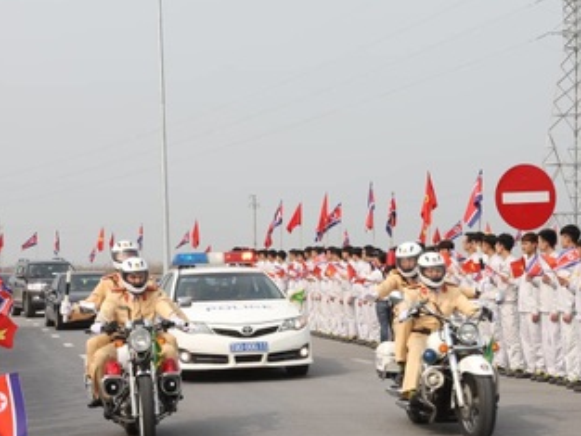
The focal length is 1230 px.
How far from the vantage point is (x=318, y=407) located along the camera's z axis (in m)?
14.2

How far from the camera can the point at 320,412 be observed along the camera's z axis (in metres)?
13.7

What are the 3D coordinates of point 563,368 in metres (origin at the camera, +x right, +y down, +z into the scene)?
(3.80, 2.09, 17.04)

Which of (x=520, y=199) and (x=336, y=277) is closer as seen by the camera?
(x=520, y=199)

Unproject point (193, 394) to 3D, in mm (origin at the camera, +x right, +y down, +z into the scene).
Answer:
(-1269, 2319, 16086)

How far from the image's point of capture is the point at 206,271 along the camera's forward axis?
63.7 feet

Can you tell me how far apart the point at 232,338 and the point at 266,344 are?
1.60ft

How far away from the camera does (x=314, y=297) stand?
3064 cm

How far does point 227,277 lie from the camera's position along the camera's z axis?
63.5ft

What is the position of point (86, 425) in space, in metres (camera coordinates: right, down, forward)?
(-2.24, 2.28, 13.41)

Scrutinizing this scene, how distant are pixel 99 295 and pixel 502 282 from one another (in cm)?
816

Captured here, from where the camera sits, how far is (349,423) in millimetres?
12683

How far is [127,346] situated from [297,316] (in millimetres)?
6812

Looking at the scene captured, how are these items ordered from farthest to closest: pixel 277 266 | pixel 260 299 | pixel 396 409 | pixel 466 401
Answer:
pixel 277 266
pixel 260 299
pixel 396 409
pixel 466 401

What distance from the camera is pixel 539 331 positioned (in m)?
18.1

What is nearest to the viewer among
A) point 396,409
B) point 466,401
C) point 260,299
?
point 466,401

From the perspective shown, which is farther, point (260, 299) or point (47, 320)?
point (47, 320)

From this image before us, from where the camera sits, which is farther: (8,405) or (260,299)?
(260,299)

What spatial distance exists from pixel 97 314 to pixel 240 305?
623cm

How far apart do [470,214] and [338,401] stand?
9.88m

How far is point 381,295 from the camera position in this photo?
12612 millimetres

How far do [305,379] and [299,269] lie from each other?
14.0m

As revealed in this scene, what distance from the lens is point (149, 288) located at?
12530mm
